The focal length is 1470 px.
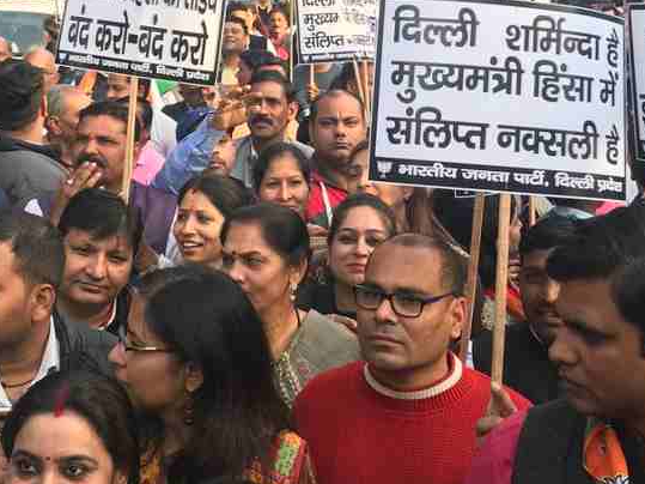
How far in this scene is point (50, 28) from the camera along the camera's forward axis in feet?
54.0

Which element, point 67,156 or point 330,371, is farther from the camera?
point 67,156

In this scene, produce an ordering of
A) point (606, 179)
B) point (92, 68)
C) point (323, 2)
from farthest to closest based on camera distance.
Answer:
point (323, 2)
point (92, 68)
point (606, 179)

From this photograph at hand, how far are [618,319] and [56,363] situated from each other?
6.78 ft

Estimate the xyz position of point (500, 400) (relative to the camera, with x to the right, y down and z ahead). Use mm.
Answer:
(472, 420, 3892)

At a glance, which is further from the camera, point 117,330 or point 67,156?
point 67,156

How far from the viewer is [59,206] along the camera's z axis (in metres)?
6.49

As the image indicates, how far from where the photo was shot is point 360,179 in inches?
305

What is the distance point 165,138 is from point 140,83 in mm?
2405

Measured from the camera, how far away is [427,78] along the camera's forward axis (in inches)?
190

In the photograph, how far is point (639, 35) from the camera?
6.11 m

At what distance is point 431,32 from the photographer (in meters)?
4.85

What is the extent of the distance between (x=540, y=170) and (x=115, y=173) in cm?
320

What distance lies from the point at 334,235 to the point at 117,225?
0.86 metres

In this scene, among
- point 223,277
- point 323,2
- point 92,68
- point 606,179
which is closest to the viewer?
point 223,277

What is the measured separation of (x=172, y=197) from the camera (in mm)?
7675

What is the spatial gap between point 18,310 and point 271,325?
2.78 feet

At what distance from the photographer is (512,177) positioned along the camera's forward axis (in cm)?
474

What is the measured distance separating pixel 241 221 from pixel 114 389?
1521 millimetres

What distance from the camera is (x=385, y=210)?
586 cm

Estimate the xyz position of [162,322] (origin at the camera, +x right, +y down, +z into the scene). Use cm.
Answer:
(-42, 21, 383)

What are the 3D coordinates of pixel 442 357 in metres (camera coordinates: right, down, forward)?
(0.34, 0.32, 4.13)

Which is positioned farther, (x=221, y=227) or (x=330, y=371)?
(x=221, y=227)
